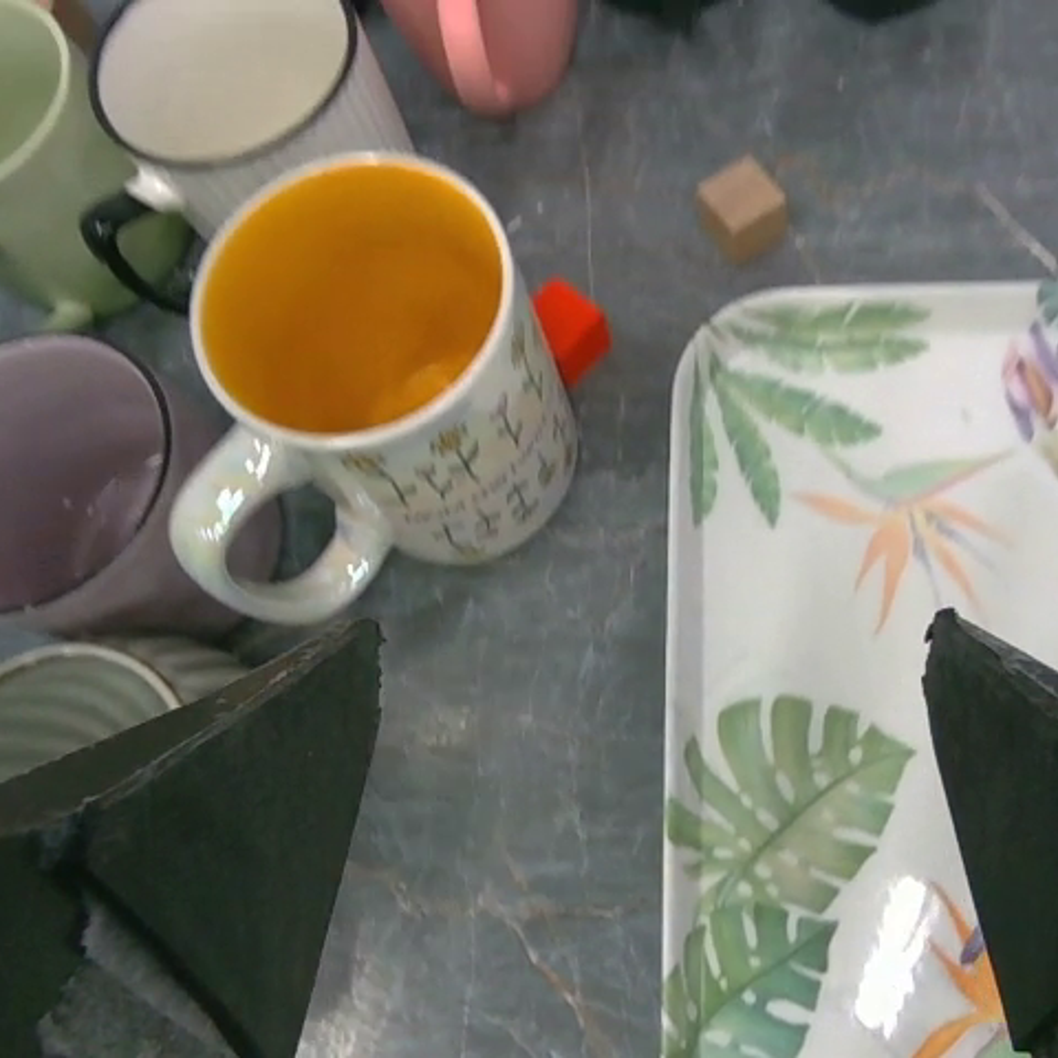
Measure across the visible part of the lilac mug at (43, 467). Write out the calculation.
Physical size ≈ 9.2 cm
Endpoints: (32, 339), (59, 633)
Size in the image = √((59 − 32)² + (633 − 339)²) = 295 px
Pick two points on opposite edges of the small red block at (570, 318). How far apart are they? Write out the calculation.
Physical size ≈ 3.4 cm
Endpoints: (555, 281), (591, 366)
Size in the image = √((591 − 555)² + (366 − 281)²) = 92 px
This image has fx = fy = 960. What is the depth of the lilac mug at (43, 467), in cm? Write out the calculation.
Distance = focal length × physical size ÷ size in the image = 960 × 9.2 ÷ 295 = 29.9 cm
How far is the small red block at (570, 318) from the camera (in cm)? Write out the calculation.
Distance = focal length × physical size ÷ size in the image = 960 × 3.4 ÷ 92 = 35.5 cm
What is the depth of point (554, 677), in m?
0.336
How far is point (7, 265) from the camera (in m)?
0.342
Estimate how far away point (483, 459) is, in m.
0.273
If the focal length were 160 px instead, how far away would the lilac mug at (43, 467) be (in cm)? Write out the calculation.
Distance = focal length × physical size ÷ size in the image = 160 × 9.2 ÷ 295 = 5.0 cm
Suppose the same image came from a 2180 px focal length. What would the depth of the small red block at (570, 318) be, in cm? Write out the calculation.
Distance = focal length × physical size ÷ size in the image = 2180 × 3.4 ÷ 92 = 80.6 cm
